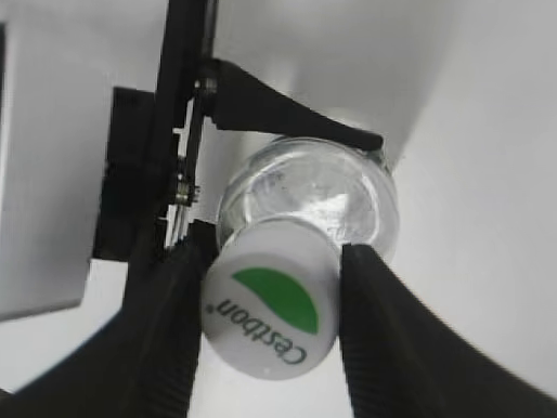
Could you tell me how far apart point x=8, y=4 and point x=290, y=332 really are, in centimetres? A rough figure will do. ~27 centimetres
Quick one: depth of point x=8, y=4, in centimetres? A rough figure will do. ~29 centimetres
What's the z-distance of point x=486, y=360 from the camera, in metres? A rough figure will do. ~0.08 metres
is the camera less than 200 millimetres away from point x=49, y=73 yep
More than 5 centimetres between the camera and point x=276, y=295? yep
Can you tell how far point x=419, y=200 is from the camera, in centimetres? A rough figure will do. ~28 centimetres
